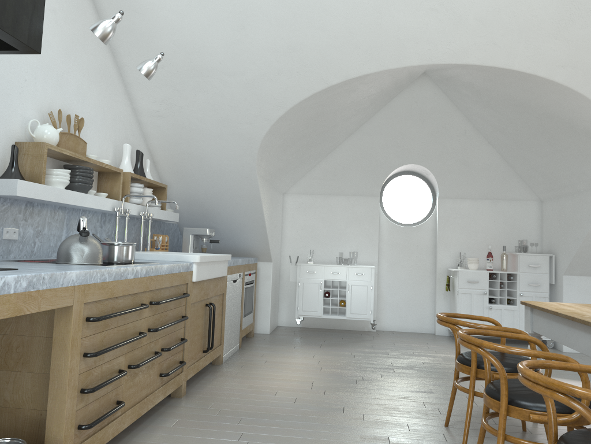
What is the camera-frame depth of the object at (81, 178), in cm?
373.3
